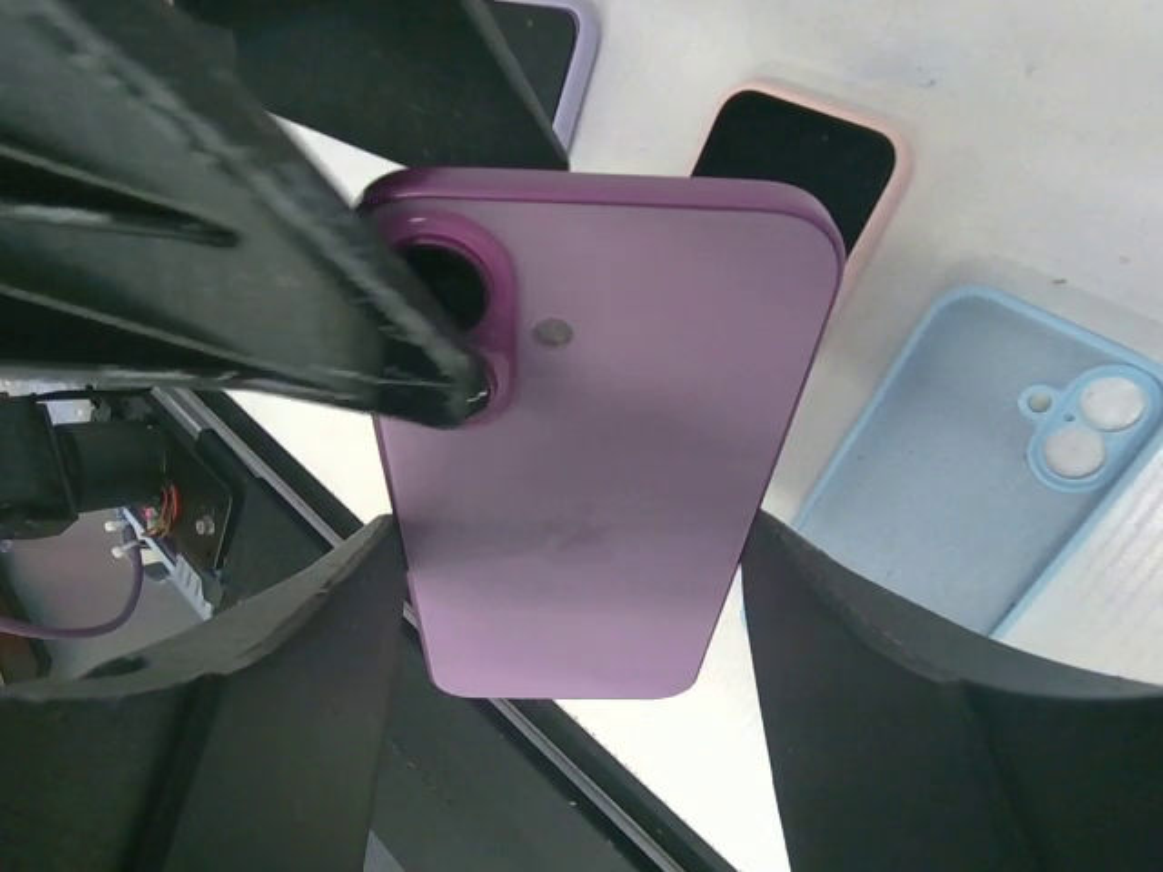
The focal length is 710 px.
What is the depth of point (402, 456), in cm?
12.5
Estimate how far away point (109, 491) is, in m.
0.474
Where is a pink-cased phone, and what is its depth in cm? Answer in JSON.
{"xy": [575, 525], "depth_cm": 13.9}
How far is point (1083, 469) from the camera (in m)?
0.219
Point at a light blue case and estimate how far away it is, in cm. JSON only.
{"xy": [938, 498], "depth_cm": 24.2}
